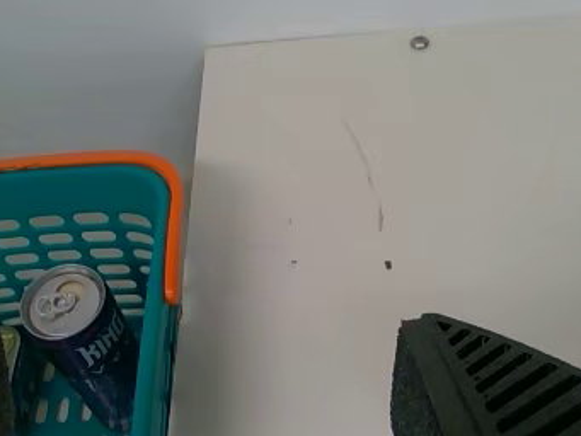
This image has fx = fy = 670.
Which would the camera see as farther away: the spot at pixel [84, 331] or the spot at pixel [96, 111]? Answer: The spot at pixel [96, 111]
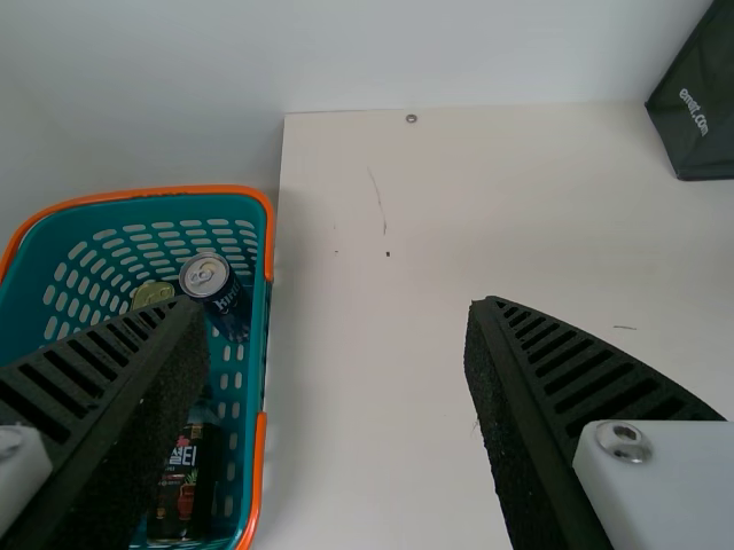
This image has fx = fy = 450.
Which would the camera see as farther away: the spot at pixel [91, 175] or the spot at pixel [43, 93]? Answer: The spot at pixel [91, 175]
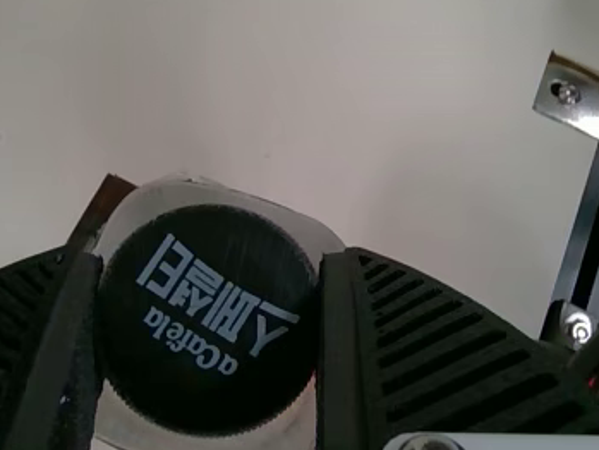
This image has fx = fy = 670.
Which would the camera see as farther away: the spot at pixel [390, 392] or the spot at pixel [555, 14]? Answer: The spot at pixel [555, 14]
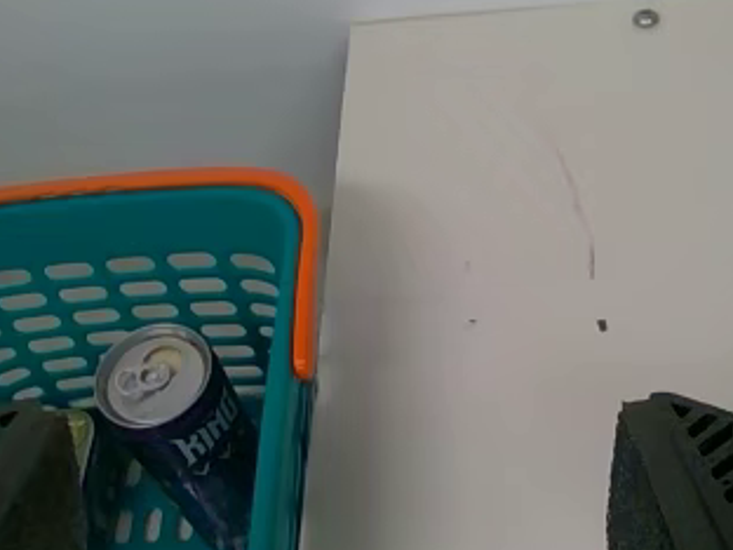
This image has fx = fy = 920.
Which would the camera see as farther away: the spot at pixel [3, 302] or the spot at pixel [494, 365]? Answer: The spot at pixel [3, 302]
